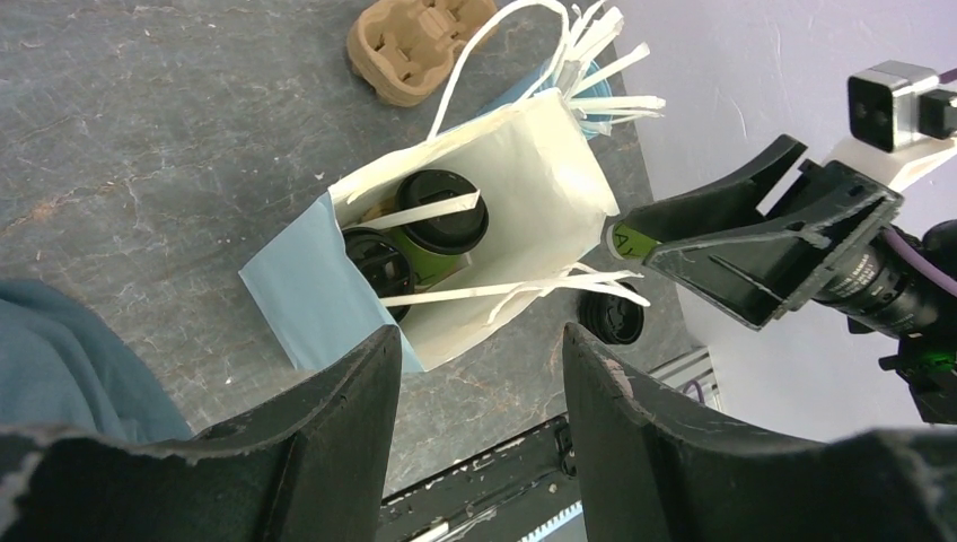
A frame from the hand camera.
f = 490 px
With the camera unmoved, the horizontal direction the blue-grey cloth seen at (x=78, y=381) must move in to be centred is right.
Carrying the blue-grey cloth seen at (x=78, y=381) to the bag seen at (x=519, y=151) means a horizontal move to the right in the frame.
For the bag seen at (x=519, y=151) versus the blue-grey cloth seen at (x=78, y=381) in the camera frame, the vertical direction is up.
